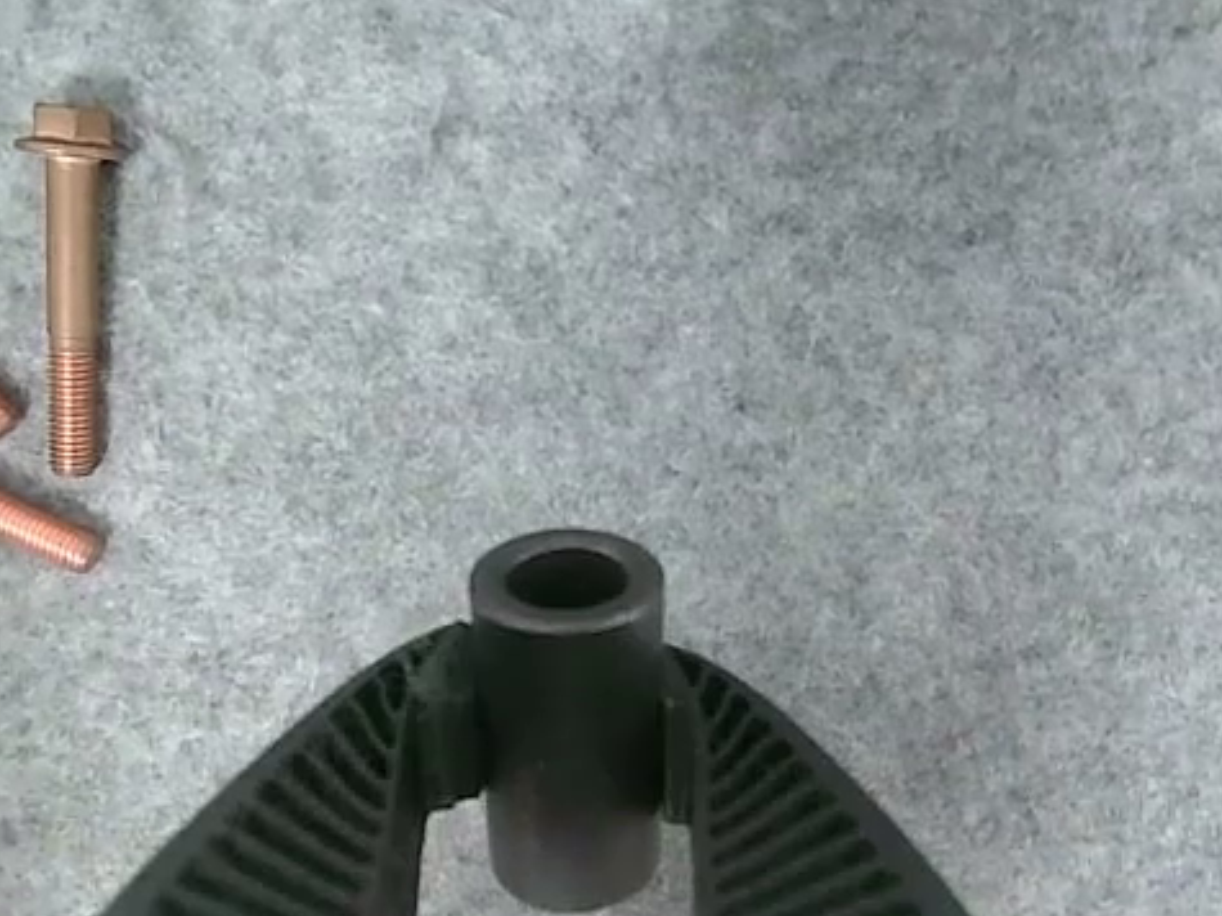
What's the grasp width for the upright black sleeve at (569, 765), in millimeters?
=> 19
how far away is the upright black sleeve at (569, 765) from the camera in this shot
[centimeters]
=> 11.9
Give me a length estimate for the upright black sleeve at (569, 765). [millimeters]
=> 43
